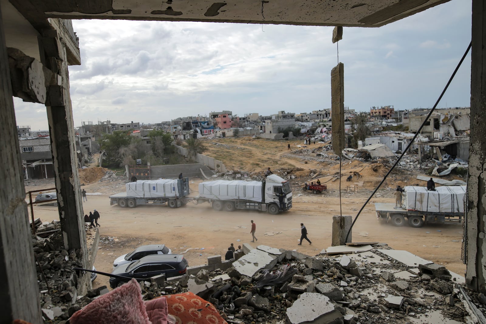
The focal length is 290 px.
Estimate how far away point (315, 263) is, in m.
5.395
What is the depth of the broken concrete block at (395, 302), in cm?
427.3
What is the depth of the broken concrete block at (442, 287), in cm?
460.5
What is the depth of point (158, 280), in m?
5.078
